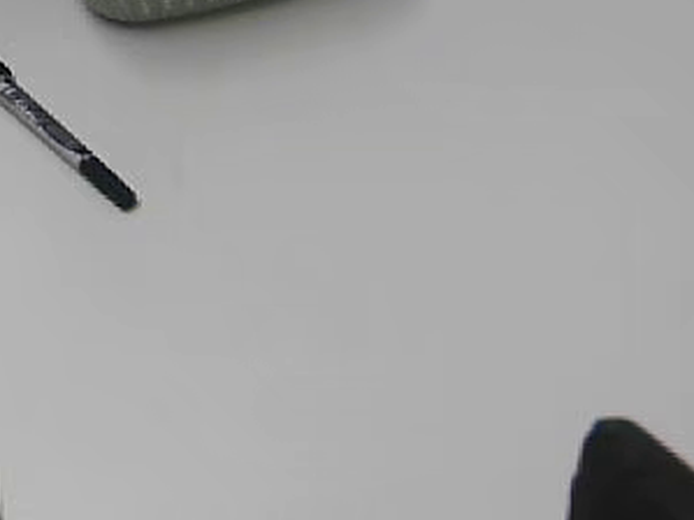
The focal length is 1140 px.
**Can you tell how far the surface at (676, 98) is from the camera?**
Approximately 18.8 inches

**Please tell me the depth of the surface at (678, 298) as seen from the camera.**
Approximately 16.4 inches

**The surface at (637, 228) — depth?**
Approximately 17.2 inches

